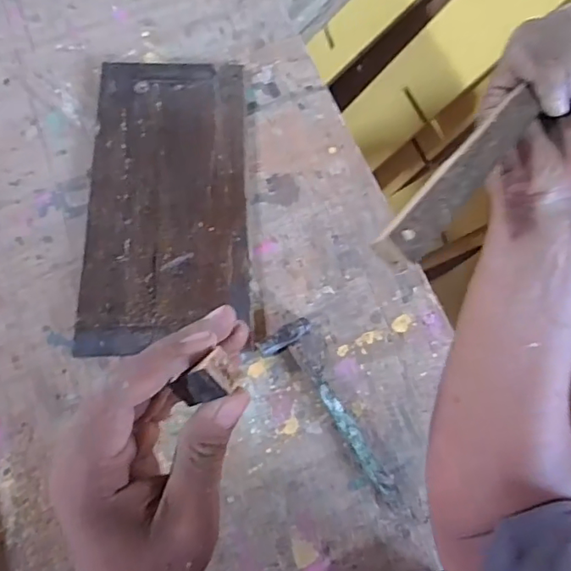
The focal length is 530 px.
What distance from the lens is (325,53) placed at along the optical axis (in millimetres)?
1622

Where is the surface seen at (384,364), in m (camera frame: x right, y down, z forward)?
(0.131, 0.106, 0.711)

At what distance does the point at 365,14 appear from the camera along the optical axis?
1543 millimetres

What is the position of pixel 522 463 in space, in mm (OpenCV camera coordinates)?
(158, 119, 356)

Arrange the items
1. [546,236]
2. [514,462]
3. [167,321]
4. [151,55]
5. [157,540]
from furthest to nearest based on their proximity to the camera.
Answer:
[151,55] > [167,321] > [514,462] > [546,236] > [157,540]

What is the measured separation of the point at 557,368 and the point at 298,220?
487mm

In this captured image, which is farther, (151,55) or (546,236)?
(151,55)

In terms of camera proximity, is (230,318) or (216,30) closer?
(230,318)

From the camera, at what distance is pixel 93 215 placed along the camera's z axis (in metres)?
0.75

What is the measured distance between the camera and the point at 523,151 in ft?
0.97

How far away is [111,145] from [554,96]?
25.83 inches

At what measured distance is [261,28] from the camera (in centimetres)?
90.6

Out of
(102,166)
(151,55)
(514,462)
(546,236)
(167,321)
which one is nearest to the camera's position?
(546,236)

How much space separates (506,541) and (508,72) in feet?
0.94

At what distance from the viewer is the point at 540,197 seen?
0.30m

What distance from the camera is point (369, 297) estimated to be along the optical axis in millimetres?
746

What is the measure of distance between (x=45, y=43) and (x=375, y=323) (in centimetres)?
71.6

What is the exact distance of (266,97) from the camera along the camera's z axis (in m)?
0.86

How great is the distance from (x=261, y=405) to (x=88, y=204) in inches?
14.86

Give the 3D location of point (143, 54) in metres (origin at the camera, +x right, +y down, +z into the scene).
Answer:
(-0.234, -0.381, 0.881)

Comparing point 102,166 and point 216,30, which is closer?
point 102,166

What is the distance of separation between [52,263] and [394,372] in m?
0.49

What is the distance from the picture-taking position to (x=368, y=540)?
0.64 meters
